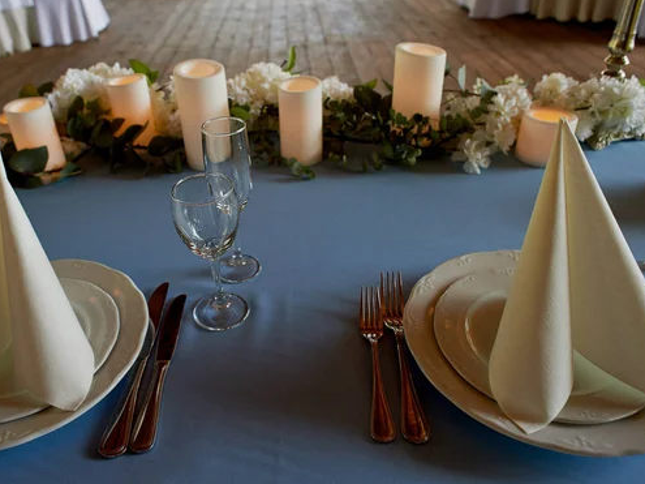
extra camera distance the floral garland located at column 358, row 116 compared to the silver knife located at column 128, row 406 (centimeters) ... 48.9
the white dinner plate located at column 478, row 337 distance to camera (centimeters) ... 66.8
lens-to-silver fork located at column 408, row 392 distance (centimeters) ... 65.1
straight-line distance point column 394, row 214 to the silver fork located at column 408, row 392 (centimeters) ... 36.7
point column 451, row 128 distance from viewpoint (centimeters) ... 108.4
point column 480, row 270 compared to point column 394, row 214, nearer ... point column 480, row 270
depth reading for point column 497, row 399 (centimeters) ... 60.0
